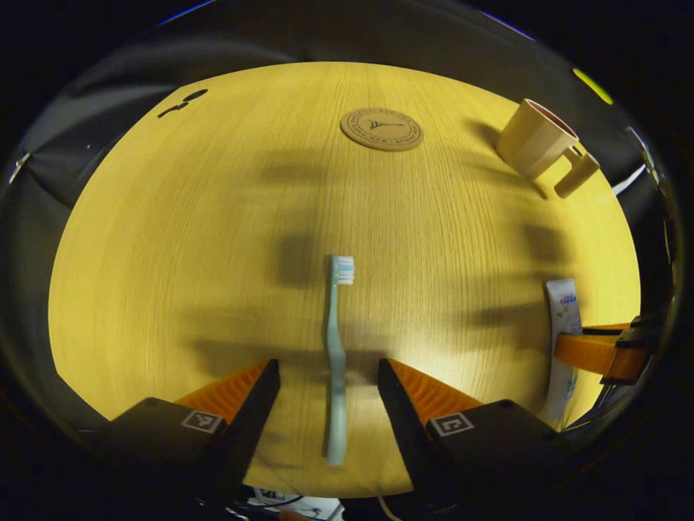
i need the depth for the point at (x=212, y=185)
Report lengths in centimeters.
19.0 centimeters

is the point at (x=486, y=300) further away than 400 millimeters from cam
No

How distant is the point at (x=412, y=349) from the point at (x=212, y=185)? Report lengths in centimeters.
24.1 centimeters

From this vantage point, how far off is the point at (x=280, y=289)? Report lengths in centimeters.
16.1 centimeters

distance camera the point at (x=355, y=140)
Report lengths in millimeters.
215 millimeters

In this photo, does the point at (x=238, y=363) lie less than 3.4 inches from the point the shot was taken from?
No

